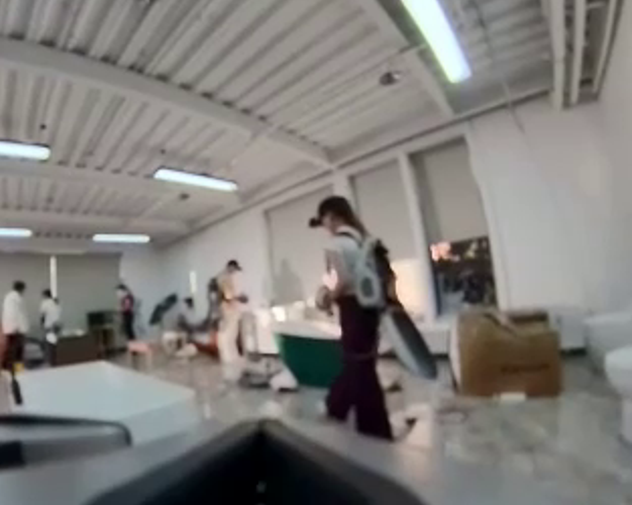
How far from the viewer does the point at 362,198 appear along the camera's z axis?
171.29 inches

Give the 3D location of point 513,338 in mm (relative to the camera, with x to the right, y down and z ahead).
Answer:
(1491, 608, 2079)

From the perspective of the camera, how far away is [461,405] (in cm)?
207.2

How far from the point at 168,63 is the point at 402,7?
1.873 metres

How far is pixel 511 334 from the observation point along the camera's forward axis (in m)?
2.095

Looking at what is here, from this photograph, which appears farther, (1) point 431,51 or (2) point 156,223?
(2) point 156,223

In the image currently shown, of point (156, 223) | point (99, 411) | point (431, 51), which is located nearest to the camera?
point (99, 411)

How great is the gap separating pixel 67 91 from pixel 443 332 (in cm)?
463.3

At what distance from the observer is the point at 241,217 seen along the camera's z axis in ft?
17.819

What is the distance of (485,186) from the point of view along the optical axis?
3.284 m

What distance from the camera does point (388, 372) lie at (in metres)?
3.270

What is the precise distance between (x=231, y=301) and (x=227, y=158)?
204.0 cm

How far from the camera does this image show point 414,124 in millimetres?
3639

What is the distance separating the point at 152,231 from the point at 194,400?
4911 millimetres

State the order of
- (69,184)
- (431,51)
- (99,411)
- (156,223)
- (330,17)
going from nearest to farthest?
(99,411) < (330,17) < (431,51) < (69,184) < (156,223)

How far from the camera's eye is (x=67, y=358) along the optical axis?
253.3cm

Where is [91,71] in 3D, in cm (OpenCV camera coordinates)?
(-162.2, -142.0, 173.3)

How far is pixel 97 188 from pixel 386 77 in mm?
4290

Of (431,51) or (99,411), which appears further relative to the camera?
(431,51)

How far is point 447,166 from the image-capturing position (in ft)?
12.152

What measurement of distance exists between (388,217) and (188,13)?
3235 millimetres

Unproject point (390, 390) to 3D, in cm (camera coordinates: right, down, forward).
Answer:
(70.7, 123.9, 261.3)

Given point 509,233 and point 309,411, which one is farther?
point 509,233
